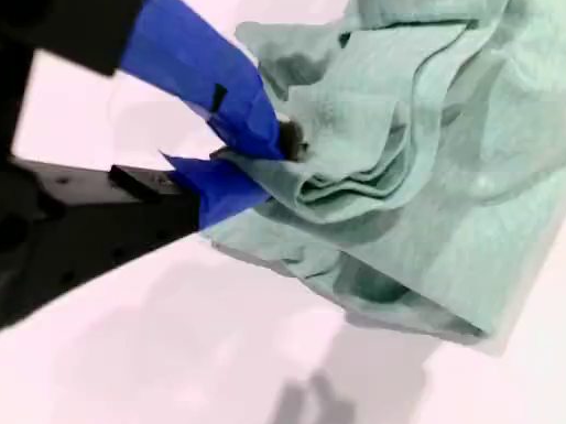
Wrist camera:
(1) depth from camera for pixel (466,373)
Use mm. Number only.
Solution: 147
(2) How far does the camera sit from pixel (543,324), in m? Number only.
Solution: 0.134
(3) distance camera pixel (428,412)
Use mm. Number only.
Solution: 154
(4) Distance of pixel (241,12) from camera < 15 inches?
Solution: yes
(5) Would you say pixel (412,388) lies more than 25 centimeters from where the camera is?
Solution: no
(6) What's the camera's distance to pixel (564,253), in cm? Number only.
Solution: 13.2
